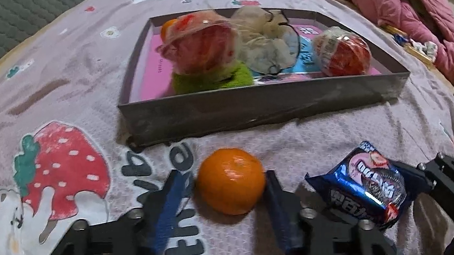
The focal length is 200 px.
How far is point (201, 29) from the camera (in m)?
0.110
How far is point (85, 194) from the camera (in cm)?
10.2
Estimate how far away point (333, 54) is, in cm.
16.4
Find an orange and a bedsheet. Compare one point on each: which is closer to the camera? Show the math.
Orange: pixel (230, 181), depth ≈ 9.9 cm
Bedsheet: pixel (65, 102), depth ≈ 17.6 cm
Comparison: 9.9 < 17.6
Closer: orange
